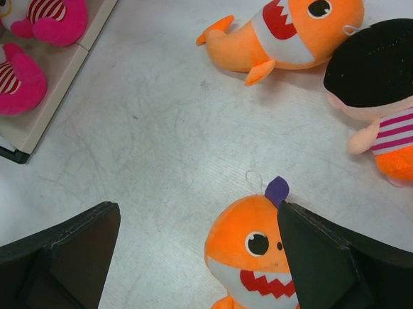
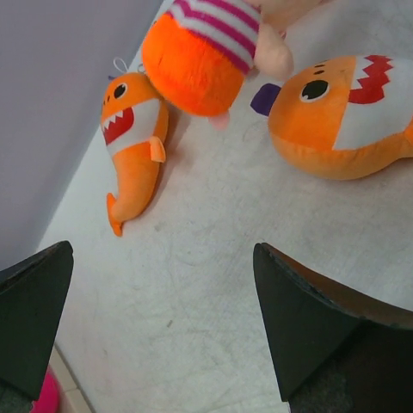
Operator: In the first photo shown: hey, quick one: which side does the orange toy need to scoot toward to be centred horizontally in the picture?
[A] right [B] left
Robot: [B] left
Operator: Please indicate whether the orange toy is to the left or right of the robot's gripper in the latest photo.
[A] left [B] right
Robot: [A] left
